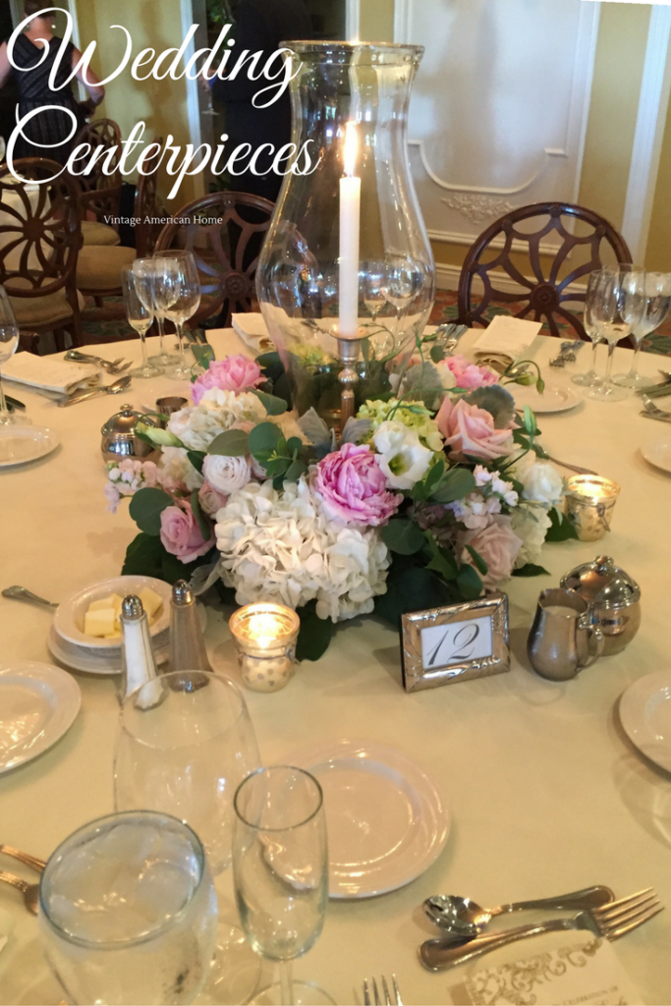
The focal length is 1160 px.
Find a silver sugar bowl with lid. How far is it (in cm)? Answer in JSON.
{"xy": [609, 599], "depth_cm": 114.2}
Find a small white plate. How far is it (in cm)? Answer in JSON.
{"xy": [375, 814], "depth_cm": 95.3}
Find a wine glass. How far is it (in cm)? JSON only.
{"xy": [617, 322], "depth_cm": 180.3}
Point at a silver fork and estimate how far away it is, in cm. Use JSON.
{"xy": [590, 922], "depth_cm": 87.6}
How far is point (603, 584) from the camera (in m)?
1.155
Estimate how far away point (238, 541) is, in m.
1.131
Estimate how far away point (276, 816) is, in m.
0.802
